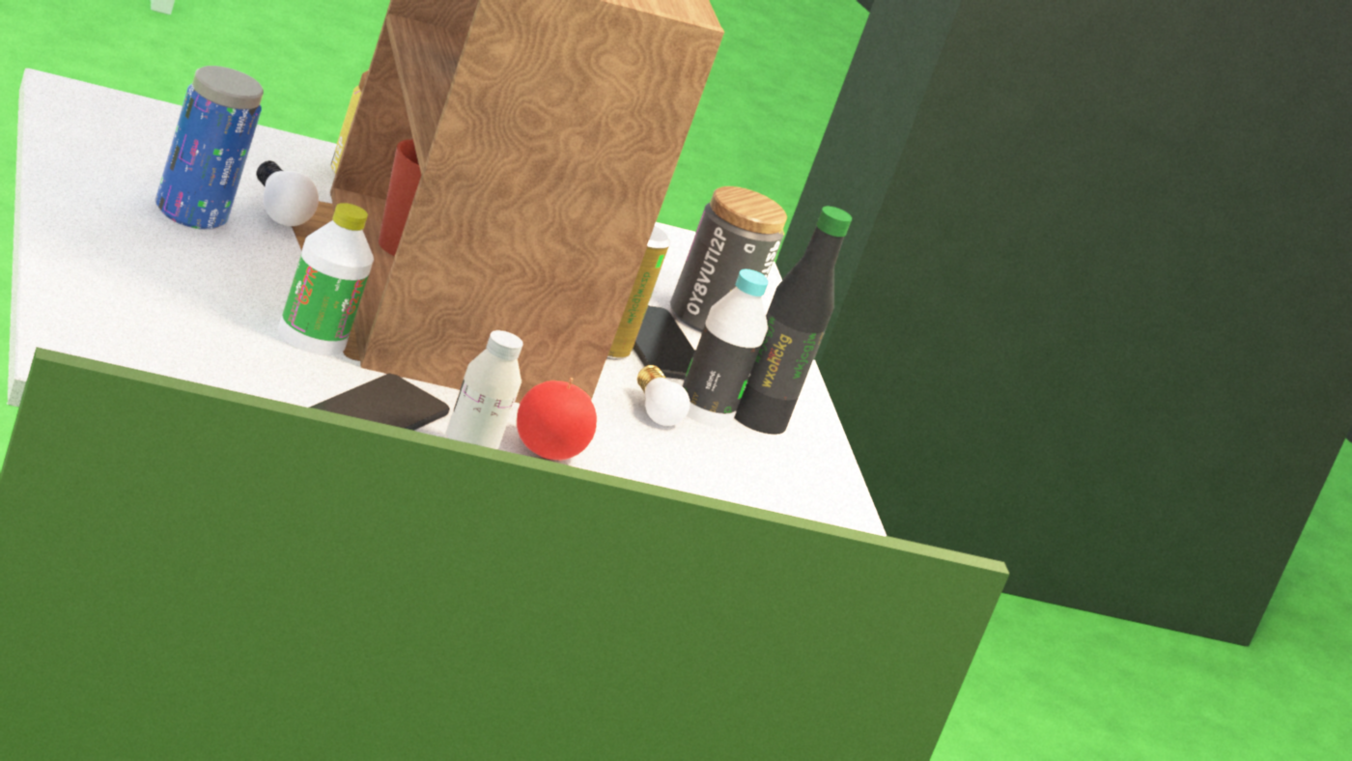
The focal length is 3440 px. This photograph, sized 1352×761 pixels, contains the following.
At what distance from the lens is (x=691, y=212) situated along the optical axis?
6.347 meters

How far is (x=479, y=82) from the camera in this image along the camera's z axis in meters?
3.093

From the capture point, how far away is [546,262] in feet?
10.458

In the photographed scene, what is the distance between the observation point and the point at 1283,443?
17.384 feet

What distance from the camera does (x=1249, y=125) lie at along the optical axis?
5.032 meters

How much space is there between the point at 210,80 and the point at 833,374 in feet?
6.407

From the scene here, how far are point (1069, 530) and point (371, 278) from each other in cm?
217.0

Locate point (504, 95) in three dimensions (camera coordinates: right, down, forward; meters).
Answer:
(-0.155, -0.257, 3.102)

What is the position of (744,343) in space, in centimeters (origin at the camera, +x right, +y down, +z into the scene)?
(6.6, -3.6, 331.2)

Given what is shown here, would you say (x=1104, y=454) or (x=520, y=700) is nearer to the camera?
(x=520, y=700)

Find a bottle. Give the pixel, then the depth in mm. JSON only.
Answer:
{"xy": [488, 393], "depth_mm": 3073}

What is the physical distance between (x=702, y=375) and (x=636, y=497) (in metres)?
0.457

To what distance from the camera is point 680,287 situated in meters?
3.547

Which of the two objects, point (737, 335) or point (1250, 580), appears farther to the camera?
point (1250, 580)

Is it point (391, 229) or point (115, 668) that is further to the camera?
point (391, 229)

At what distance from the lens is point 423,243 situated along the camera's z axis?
3.158m

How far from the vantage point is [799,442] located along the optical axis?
11.097 ft

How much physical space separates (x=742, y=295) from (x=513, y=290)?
0.243 metres
